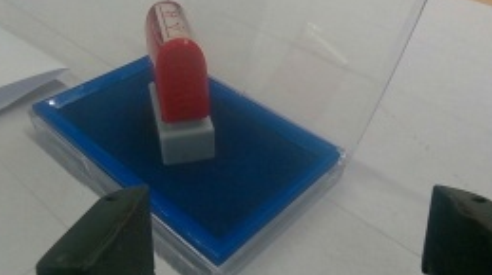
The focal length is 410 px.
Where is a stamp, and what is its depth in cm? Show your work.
Position in the image: (177, 80)
Edges: (170, 0), (187, 162)
Apparent size = sqrt((187 - 170)^2 + (162 - 0)^2) = 163 px
Physical size ≈ 6.8 cm
Depth = focal length * physical size / apparent size = 410 * 6.8 / 163 = 17.1 cm
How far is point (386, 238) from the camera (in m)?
0.184
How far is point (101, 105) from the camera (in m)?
0.212
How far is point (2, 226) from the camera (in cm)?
17.5
